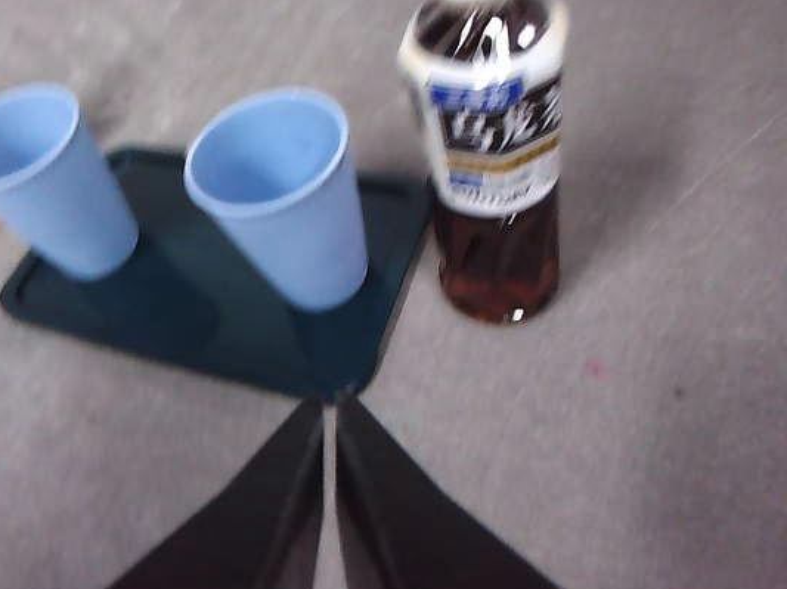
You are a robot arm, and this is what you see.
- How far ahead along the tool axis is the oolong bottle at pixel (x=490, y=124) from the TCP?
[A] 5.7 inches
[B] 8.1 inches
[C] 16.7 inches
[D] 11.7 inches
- [A] 5.7 inches
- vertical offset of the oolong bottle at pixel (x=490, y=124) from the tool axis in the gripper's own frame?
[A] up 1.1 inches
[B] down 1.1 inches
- [A] up 1.1 inches
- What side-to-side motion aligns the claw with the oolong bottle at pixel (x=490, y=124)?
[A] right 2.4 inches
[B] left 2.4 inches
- [A] right 2.4 inches
